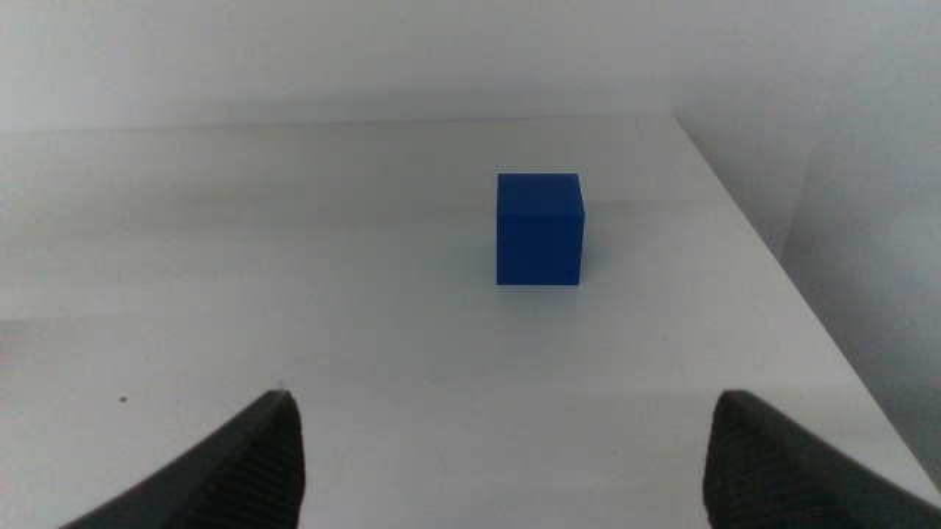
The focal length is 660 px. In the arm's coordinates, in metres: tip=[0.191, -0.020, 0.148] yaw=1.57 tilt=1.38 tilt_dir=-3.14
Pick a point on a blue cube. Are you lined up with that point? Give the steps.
Blue cube: pixel (540, 228)
Where the gripper would land if lowered straight down: below the image
Offset right in the image ≈ 0.031 m
Offset up in the image ≈ 0.242 m
Image right, in the arm's axes = (cos(yaw), sin(yaw)) = (cos(1.57), sin(1.57)) = (0.001, 1.000)
Image up, in the arm's axes = (-sin(yaw), cos(yaw)) = (-1.000, 0.001)
Move = offset right × image right + offset up × image up = 0.031 × (0.001, 1.000) + 0.242 × (-1.000, 0.001) = (-0.242, 0.031) m
Target = tip + move = (0.191, -0.020) + (-0.242, 0.031) = (-0.051, 0.011) m
Length of the move = √((-0.242)² + 0.031²) = 0.244 m
Lined up (within 0.02 m)? 0.244 ≥ 0.02, so no
